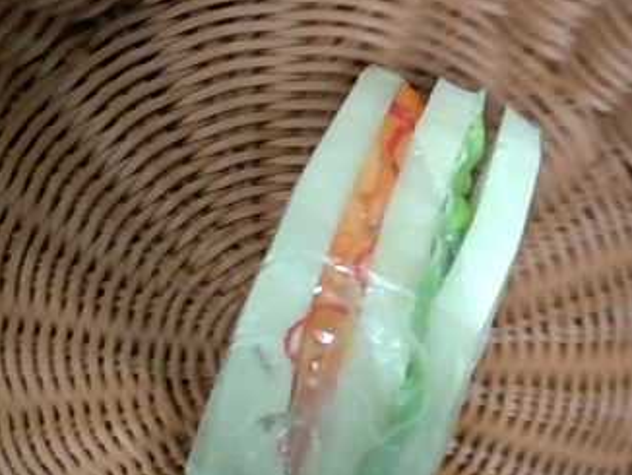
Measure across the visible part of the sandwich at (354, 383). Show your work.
True size ~ 4.9 cm
Edges: (232, 339), (456, 420)
Size in pixels = sqrt((456 - 232)**2 + (420 - 339)**2) = 238 px
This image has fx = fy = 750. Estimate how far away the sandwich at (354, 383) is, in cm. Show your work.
Distance = focal length * true size / size in pixels = 750 * 4.9 / 238 = 15.4 cm
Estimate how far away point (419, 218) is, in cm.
16.4
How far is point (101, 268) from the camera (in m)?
0.220
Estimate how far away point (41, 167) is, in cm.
21.7
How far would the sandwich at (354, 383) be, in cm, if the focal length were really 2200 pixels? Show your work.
Distance = focal length * true size / size in pixels = 2200 * 4.9 / 238 = 45.3 cm
